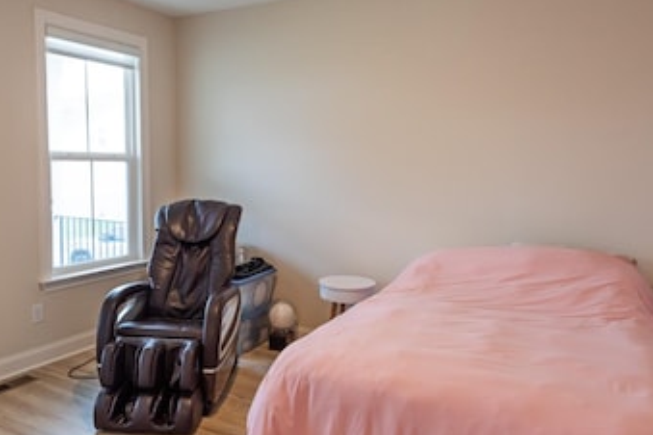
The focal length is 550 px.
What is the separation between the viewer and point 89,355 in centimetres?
365

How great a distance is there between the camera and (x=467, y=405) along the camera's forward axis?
1.72 metres

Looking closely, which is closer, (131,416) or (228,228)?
(131,416)

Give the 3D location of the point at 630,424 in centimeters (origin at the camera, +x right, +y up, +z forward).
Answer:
(81, -56, 159)

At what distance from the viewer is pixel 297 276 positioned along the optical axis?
4113 mm

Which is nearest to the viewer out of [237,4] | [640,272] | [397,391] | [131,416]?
[397,391]

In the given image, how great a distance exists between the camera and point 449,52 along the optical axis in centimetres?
351

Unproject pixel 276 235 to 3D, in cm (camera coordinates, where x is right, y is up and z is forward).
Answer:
(-40, -14, 416)

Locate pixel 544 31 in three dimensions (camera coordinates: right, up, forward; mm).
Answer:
(1198, 1042, 3270)

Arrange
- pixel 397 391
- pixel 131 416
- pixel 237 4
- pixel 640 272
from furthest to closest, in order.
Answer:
1. pixel 237 4
2. pixel 640 272
3. pixel 131 416
4. pixel 397 391

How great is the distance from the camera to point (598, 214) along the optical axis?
321cm

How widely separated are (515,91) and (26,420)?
10.6 ft

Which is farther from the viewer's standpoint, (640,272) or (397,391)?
(640,272)

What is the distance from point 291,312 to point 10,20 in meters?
2.60

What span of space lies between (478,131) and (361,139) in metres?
0.76

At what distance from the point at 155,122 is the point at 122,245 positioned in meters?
1.01

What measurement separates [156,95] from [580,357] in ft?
11.4

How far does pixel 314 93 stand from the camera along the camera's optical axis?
3937 mm

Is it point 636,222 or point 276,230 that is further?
point 276,230

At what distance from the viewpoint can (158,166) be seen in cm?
435

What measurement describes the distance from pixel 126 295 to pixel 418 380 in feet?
5.92

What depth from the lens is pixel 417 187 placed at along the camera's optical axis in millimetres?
3657

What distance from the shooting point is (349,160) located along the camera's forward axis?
3.86m
